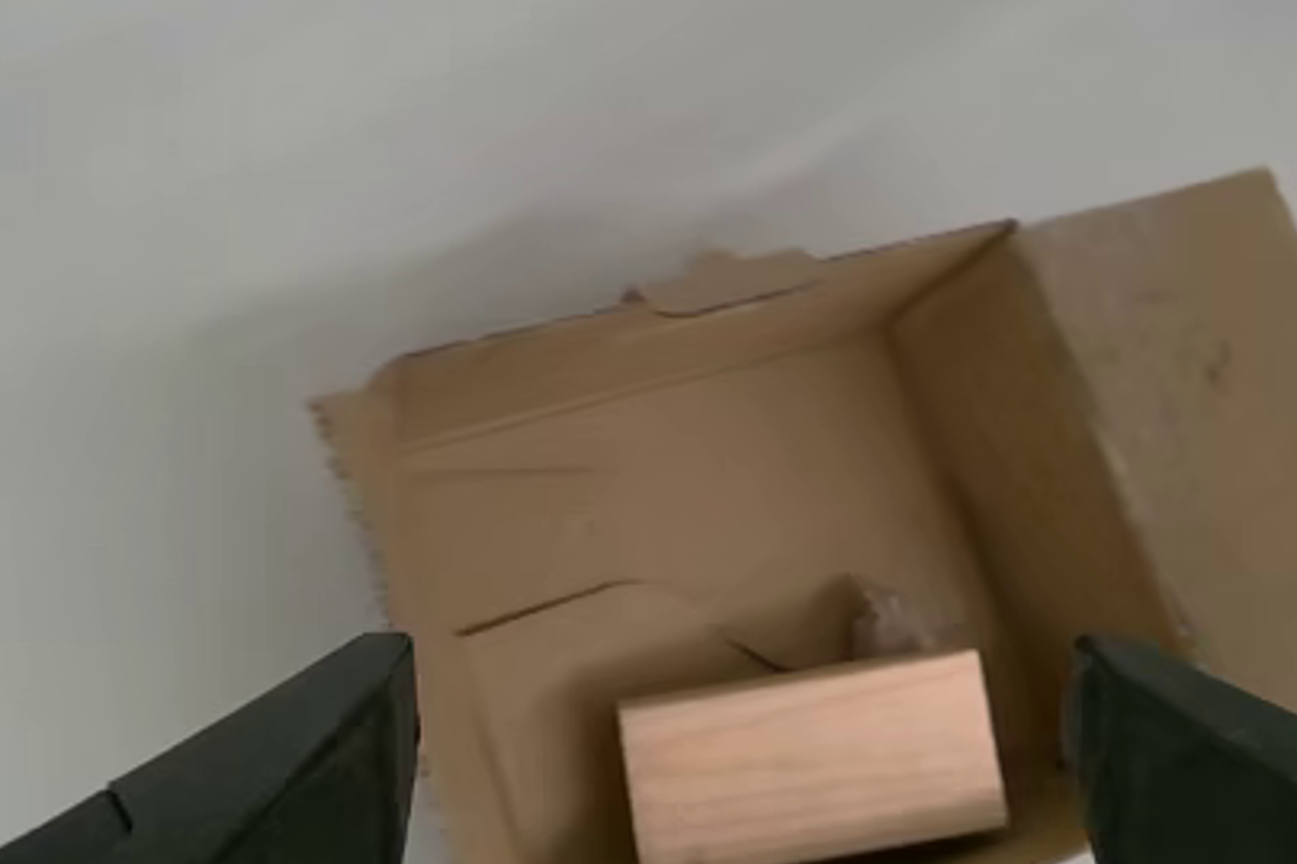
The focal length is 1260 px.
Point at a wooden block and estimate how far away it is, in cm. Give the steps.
Position in the image: (868, 756)
Endpoints: (631, 797), (988, 734)
Apparent size = sqrt((988 - 631)^2 + (797 - 734)^2) = 363 px
Physical size ≈ 12.1 cm
Distance = focal length * physical size / apparent size = 1260 * 12.1 / 363 = 42.0 cm
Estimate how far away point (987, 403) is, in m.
0.47
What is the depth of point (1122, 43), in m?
0.60
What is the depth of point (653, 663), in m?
0.46
